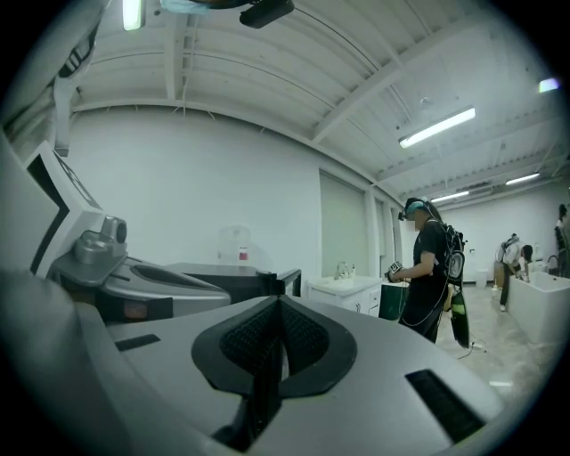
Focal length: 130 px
distance camera pixel (341, 203)
[m]
2.18 metres
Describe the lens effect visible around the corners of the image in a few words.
Fisheye distortion with dark corners
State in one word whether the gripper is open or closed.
Closed
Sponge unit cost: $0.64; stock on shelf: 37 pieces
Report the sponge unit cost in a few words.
$0.64 per sponge
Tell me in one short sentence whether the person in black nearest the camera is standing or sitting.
The person is standing.
